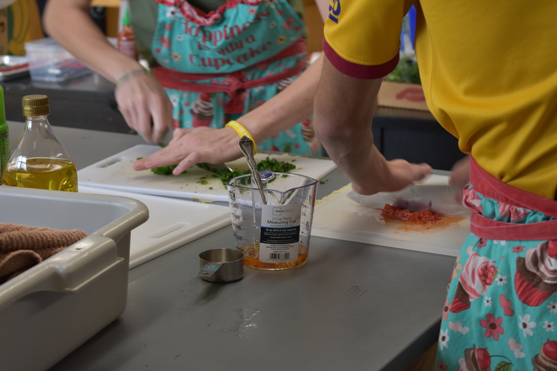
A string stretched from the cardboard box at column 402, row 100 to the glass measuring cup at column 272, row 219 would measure 5.5 feet.
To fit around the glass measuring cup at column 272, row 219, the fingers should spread 0.4 feet.
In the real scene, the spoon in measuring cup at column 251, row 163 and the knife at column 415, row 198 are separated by 1.0 feet, point to point.
